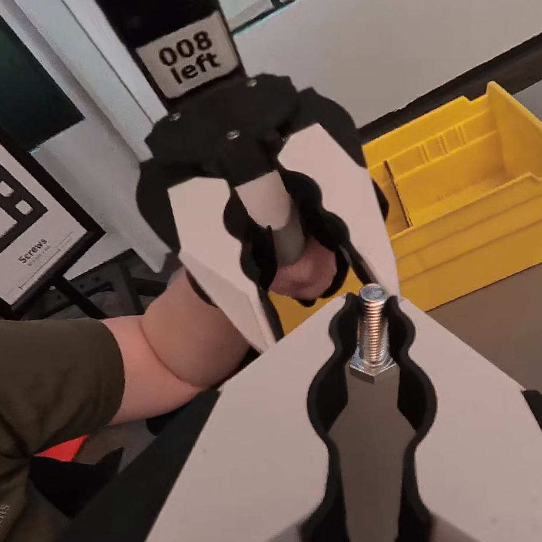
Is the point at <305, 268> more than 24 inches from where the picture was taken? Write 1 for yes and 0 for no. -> 0
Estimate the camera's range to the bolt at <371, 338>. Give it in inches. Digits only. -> 5.7
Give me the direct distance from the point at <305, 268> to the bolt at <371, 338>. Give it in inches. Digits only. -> 4.6
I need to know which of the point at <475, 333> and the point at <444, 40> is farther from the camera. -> point at <444, 40>
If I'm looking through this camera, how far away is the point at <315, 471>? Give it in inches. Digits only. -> 2.9
